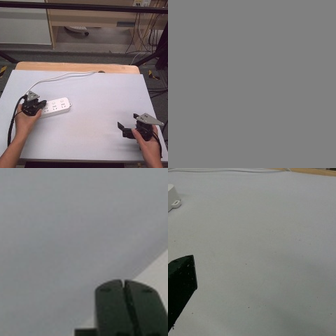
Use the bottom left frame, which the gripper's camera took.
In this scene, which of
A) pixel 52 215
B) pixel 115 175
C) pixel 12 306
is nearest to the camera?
pixel 12 306

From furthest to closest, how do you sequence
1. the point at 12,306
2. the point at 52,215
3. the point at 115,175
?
the point at 115,175 > the point at 52,215 > the point at 12,306

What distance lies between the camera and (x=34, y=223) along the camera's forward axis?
7.29 inches

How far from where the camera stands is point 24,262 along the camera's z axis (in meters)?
0.168

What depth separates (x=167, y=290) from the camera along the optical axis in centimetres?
12.2

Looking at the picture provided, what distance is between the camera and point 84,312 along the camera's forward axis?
150 millimetres

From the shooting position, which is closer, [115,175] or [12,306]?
[12,306]

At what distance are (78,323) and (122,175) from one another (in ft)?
0.337

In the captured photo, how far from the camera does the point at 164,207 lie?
0.639ft

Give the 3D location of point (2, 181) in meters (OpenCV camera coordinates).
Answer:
(-0.046, -0.040, 0.206)

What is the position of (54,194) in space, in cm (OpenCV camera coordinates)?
(-1.7, -3.1, 20.0)

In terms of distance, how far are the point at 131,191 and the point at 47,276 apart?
7.5 cm

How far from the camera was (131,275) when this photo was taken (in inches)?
6.45

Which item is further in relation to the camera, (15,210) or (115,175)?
(115,175)

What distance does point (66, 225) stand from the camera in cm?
18.4

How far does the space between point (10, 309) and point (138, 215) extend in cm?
8.5

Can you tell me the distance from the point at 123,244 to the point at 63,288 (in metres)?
0.039

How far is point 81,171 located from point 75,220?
0.041 meters

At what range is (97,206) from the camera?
0.194 metres

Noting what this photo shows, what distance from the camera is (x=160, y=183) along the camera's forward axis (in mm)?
208

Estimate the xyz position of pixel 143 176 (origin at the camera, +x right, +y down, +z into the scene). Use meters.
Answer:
(0.035, -0.043, 0.212)

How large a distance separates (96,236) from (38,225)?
1.21 inches
